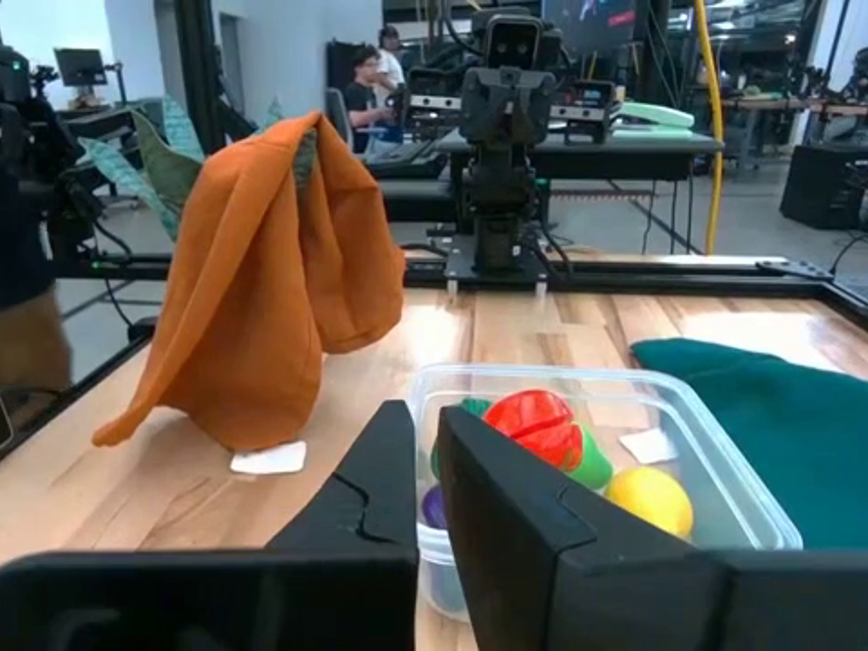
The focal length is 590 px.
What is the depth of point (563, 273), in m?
0.739
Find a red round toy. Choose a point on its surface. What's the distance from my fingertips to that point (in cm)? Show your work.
Where the fingertips would meet: pixel (417, 429), depth ~ 10.9 cm
Red round toy: pixel (532, 416), depth ~ 30.6 cm
Forward = object depth - fingertip depth = 30.6 - 10.9 = 19.7 cm
Right of the fingertips ~ 7.9 cm
Down from the fingertips ~ 2.7 cm
Distance = sqrt(forward**2 + right**2 + down**2) = sqrt(19.7**2 + 7.9**2 + 2.7**2) = 21.4 cm
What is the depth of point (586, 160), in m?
0.971
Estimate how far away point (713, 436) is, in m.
0.306
